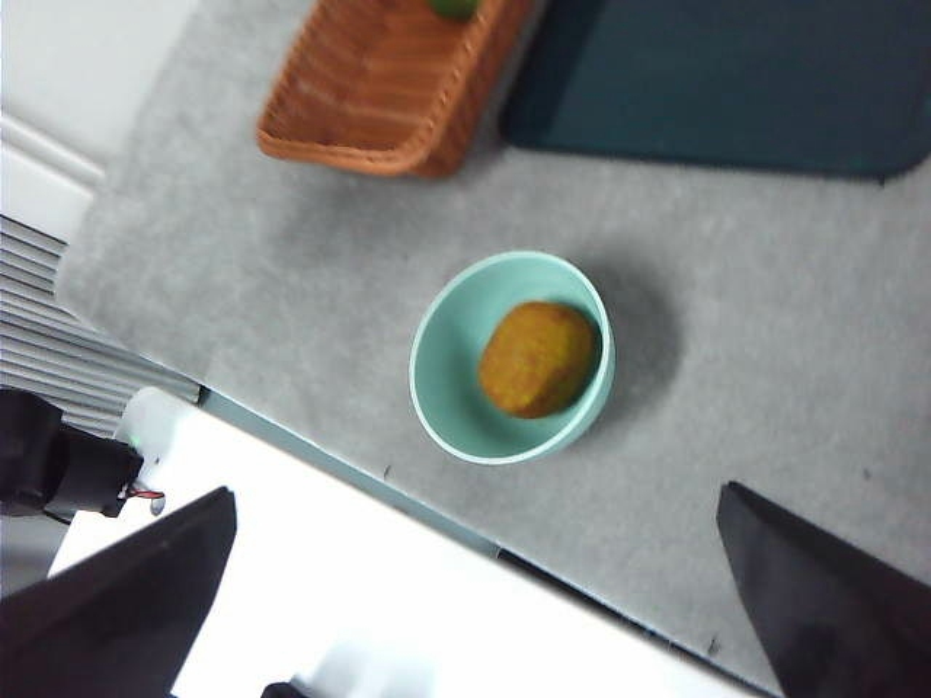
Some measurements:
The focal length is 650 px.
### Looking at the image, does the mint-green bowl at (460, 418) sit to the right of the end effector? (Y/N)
N

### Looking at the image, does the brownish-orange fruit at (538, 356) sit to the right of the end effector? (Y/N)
Y

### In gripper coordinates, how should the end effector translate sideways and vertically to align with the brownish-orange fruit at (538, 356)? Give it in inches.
1.3 in to the right; 2.4 in down.

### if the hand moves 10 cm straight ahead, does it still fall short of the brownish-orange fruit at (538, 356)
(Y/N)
Y

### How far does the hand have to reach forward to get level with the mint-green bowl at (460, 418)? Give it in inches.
Approx. 9.2 in.

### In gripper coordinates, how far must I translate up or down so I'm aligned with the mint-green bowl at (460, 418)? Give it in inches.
4.0 in down.

